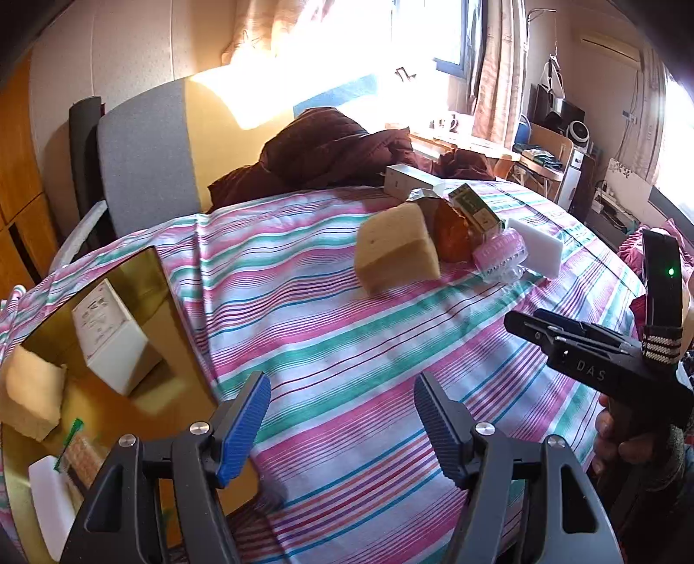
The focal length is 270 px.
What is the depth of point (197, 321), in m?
0.22
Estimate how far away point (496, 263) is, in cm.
25.4
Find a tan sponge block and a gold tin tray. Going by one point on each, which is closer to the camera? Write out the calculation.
Tan sponge block: pixel (396, 251), depth ≈ 21.4 cm
Gold tin tray: pixel (174, 396), depth ≈ 16.2 cm
Compare the depths: 16.2 < 21.4
Answer: gold tin tray
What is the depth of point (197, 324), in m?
0.21
